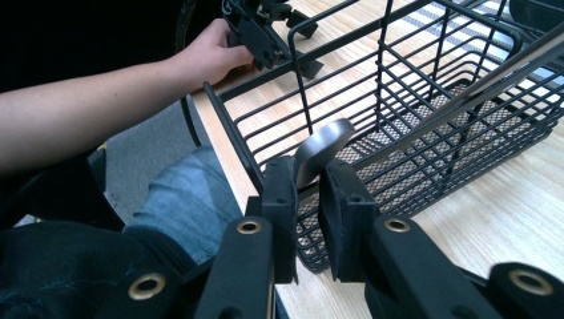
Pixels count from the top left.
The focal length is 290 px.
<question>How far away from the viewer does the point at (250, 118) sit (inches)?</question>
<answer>13.4 inches.</answer>
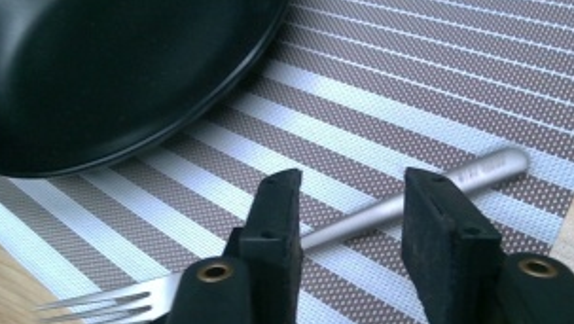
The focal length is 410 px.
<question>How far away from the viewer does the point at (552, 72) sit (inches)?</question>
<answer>6.5 inches.</answer>
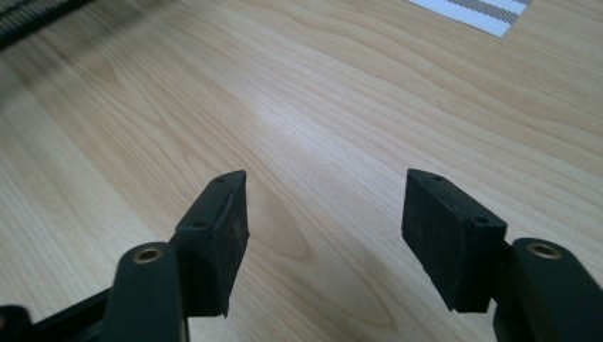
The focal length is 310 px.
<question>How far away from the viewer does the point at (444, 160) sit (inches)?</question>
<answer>5.7 inches.</answer>
